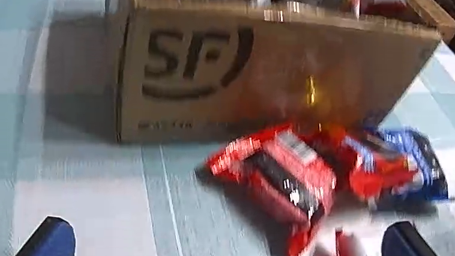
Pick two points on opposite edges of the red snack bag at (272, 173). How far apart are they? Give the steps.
Physical size ≈ 8.1 cm
Endpoints: (241, 138), (318, 223)
Size in the image = sqrt((318 - 241)^2 + (223 - 138)^2) = 115 px
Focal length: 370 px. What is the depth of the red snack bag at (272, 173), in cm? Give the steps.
Distance = focal length * physical size / size in the image = 370 * 8.1 / 115 = 26.1 cm
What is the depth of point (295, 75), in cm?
25.8
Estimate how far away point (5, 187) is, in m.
0.207
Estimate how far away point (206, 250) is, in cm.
21.7
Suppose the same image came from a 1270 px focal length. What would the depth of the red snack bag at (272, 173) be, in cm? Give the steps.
Distance = focal length * physical size / size in the image = 1270 * 8.1 / 115 = 89.5 cm
